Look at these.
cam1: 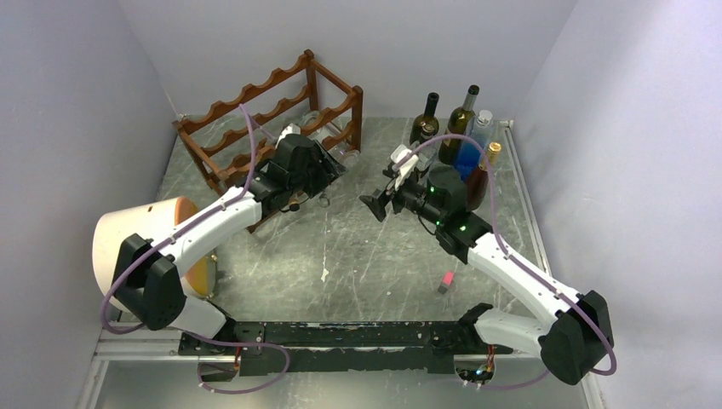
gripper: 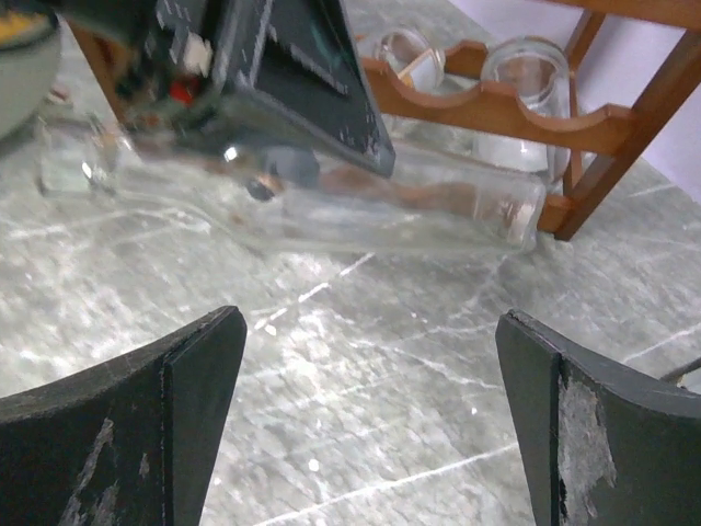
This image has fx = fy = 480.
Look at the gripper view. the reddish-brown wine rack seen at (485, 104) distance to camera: 34.5 cm
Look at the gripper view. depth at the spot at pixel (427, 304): 41.8 cm
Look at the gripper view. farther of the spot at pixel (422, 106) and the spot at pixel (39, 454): the spot at pixel (422, 106)
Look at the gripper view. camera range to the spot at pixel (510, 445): 36.2 cm
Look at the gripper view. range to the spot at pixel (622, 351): 40.2 cm
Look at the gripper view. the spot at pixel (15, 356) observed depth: 38.4 cm
